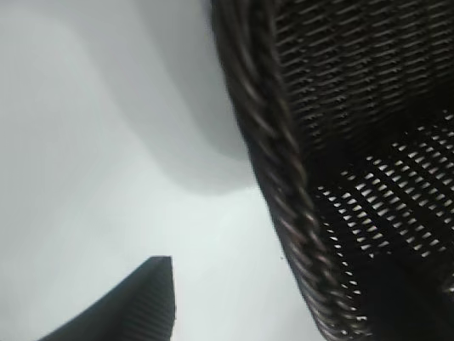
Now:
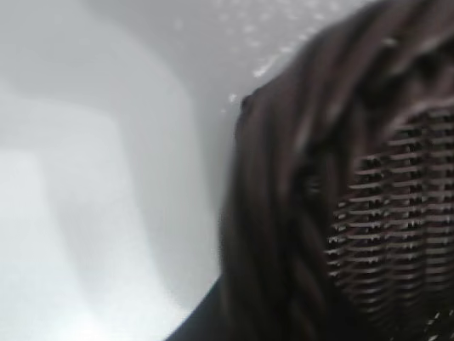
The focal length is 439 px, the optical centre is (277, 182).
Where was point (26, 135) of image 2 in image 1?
[46, 45]
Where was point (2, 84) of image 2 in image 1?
[20, 5]
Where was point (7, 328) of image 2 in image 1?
[66, 200]
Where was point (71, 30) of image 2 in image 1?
out of view
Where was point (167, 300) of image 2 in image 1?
[180, 166]
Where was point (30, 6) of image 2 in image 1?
out of view
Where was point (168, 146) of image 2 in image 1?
[155, 39]
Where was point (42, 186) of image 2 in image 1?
[67, 85]
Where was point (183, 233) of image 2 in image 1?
[181, 110]
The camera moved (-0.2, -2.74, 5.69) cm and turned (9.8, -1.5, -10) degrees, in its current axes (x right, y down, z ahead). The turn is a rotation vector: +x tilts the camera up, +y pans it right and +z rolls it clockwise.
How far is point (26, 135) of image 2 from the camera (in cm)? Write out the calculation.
Same point in image 1: (46, 45)
Lens distortion: small
Without the rotation = (46, 45) rotated by (-9.8, 1.5, 10) degrees = (89, 90)
Parallax in x = 89 - 26 = 63 px
Pixels from centre = 89 - 277 = -188 px
Depth = (focal length * move right - pixels from centre * move ahead) / parallax = (439 * (-0.2) - (-188) * 5.69) / 63 = (-87.8 - (-1069.72)) / 63 = 981.92 / 63 = 15.6 cm
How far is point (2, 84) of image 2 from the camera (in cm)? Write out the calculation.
Same point in image 1: (20, 5)
Lens distortion: small
Without the rotation = (20, 5) rotated by (-9.8, 1.5, 10) degrees = (75, 52)
Parallax in x = 75 - 2 = 73 px
Pixels from centre = 75 - 277 = -202 px
Depth = (focal length * move right - pixels from centre * move ahead) / parallax = (439 * (-0.2) - (-202) * 5.69) / 73 = (-87.8 - (-1149.38)) / 73 = 1061.58 / 73 = 14.5 cm
